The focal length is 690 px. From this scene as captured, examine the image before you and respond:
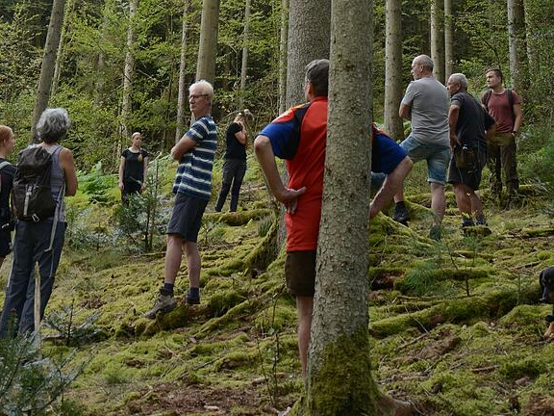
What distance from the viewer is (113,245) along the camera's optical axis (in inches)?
420

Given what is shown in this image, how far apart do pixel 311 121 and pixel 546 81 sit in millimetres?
9068

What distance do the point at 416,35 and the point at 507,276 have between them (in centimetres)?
2356

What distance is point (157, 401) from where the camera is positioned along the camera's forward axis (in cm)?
458

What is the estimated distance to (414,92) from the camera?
7.99 meters

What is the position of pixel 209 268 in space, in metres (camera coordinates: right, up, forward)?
(-0.77, -0.68, 7.86)

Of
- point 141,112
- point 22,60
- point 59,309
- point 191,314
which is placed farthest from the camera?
point 22,60

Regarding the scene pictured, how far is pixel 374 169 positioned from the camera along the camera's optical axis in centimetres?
430

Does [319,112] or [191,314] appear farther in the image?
[191,314]

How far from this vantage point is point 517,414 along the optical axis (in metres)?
3.70

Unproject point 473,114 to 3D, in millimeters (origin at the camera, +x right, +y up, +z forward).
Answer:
(2374, 1133, 8437)

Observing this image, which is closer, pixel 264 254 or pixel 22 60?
pixel 264 254

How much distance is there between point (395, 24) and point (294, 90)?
4017 millimetres

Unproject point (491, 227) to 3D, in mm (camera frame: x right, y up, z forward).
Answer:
(2619, -241, 8561)

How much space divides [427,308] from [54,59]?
8.03 m

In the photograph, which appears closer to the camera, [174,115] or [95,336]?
[95,336]

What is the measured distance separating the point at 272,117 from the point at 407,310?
67.2 ft

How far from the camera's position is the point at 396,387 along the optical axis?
412cm

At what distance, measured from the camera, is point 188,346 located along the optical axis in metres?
5.87

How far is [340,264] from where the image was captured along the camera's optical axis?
3.37 meters

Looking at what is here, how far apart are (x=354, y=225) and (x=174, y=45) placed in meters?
25.3

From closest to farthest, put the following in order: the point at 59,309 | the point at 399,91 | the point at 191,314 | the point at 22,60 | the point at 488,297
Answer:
the point at 488,297 < the point at 191,314 < the point at 59,309 < the point at 399,91 < the point at 22,60

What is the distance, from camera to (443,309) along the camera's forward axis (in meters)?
5.31
